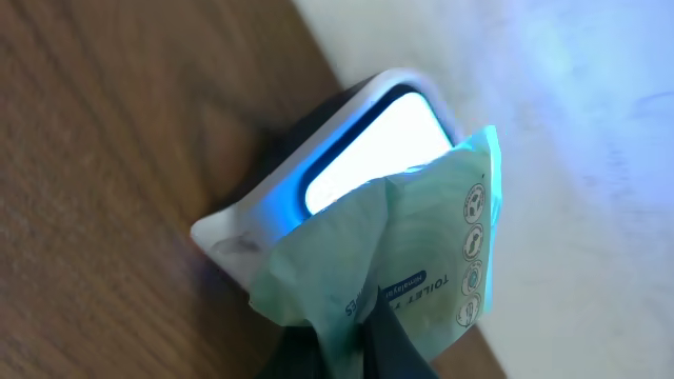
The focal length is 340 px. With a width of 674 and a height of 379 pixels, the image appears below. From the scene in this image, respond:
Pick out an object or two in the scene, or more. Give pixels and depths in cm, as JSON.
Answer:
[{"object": "pale green packet", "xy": [422, 253], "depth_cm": 9.6}, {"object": "white barcode scanner", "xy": [348, 147], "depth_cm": 14.6}]

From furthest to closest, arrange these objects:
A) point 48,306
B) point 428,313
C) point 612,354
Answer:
point 612,354 → point 48,306 → point 428,313

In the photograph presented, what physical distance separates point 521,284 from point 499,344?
9.2 cm

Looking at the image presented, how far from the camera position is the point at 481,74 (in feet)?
0.595

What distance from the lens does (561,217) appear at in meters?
0.202

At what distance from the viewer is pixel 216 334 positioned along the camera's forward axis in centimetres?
17.3

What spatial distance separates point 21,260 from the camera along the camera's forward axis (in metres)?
0.130

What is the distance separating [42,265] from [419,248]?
0.145m

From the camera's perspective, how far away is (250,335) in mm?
185

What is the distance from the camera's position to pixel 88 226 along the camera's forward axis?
144mm

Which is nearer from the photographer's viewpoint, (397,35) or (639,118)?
(639,118)

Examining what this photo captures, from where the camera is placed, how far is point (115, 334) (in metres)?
0.146

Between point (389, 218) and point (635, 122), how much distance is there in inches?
5.72

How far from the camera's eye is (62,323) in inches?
5.33

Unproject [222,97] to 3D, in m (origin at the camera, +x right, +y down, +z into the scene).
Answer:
(-0.062, -0.050, 0.189)

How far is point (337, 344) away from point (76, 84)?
156mm

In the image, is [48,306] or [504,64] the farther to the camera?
[504,64]

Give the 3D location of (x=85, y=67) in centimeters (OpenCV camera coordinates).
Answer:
(-10.9, -5.3, 14.9)
